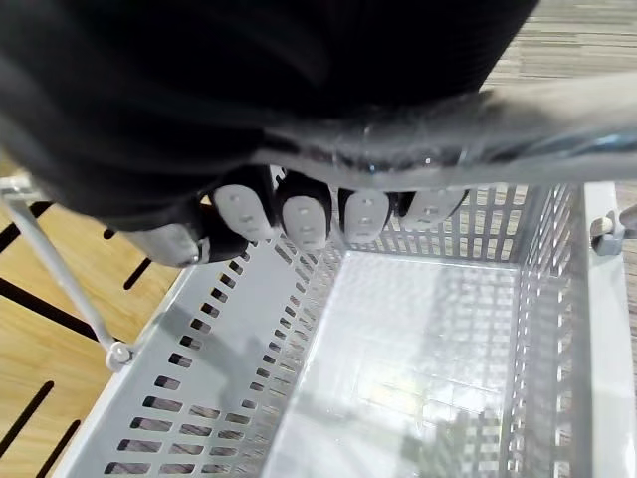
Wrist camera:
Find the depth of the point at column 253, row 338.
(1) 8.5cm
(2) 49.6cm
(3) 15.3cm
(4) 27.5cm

(4) 27.5cm

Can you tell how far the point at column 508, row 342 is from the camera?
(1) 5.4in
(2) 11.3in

(2) 11.3in

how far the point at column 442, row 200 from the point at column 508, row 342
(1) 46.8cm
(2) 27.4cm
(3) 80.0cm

(2) 27.4cm

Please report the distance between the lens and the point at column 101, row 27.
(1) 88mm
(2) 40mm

(2) 40mm

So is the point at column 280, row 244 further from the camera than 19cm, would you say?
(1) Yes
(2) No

(1) Yes

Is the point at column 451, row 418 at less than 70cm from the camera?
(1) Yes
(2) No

(1) Yes

